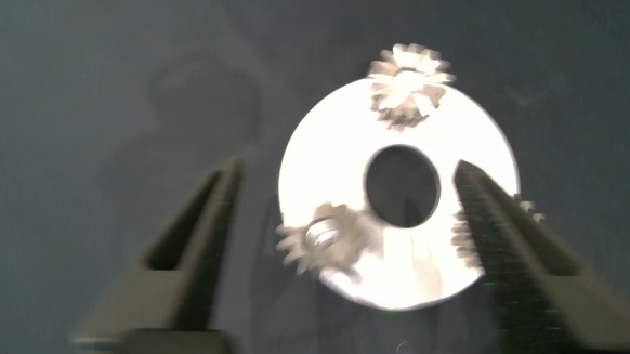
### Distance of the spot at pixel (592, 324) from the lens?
About 6.5 cm

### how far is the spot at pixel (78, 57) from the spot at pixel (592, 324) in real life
About 27.9 cm

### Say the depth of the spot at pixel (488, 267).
About 9.9 cm

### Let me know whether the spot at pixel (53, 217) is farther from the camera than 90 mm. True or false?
True

